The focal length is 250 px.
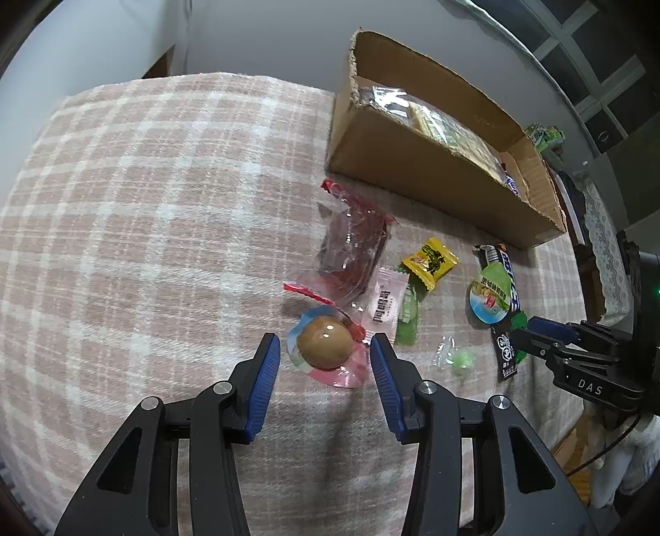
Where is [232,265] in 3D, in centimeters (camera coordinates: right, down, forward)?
(-5.0, -0.5, 13.2)

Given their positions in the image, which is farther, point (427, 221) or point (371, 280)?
point (427, 221)

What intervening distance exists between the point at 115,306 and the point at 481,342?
0.252 m

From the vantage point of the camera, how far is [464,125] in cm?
24.9

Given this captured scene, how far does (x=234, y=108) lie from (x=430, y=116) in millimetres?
161

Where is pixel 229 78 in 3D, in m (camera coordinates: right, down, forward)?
(-0.087, -0.177, 0.167)

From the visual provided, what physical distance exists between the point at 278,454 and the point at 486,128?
397 millimetres

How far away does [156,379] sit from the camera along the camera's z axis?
0.101 metres

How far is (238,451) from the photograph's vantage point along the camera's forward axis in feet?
0.338

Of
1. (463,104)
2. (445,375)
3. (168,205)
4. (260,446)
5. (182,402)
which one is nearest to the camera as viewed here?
(182,402)

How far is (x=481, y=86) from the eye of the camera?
0.478 metres

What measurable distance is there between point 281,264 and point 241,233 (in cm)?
2.9

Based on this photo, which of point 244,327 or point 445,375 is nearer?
point 244,327

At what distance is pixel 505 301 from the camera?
165 millimetres

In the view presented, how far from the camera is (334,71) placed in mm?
505

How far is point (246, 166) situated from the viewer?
0.497 ft

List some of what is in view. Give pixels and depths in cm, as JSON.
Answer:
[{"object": "wrapped brown egg", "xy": [325, 344], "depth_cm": 12.2}, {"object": "checked tablecloth", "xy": [144, 215], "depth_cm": 12.3}]

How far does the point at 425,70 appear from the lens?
0.641 ft
